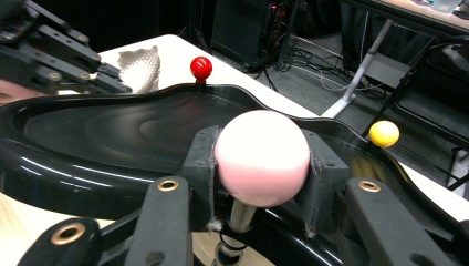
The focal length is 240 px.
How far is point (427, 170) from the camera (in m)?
1.352
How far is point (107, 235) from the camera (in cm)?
6.4
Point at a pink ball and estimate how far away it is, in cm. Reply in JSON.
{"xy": [261, 154], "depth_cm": 7.7}
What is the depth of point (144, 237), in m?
0.051
